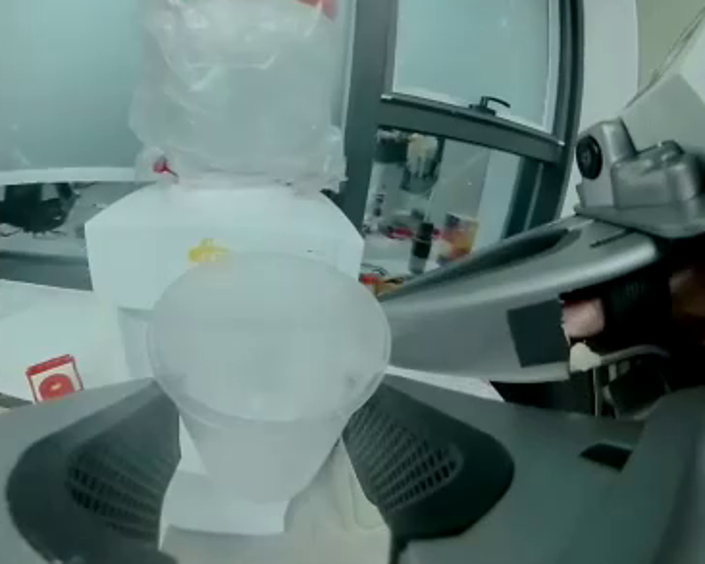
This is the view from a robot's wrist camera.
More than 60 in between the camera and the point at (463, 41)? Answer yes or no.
No

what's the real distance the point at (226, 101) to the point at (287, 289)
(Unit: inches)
9.5 in

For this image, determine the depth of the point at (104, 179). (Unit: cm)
63.4 cm

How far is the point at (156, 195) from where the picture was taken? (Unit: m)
0.285 m

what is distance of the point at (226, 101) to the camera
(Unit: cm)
23.0 cm

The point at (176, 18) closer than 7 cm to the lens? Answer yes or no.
No

